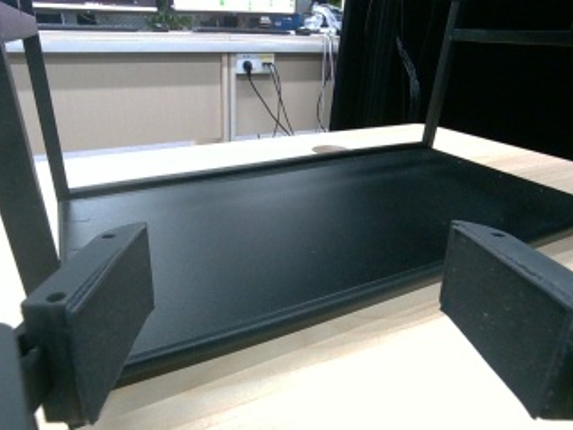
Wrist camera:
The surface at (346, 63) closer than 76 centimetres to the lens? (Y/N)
N
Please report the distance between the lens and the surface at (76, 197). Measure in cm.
29.7
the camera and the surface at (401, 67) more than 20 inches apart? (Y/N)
Y
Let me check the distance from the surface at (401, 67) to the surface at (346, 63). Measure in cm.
17.9
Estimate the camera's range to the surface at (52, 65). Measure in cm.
113.0
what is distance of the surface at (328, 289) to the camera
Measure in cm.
20.9
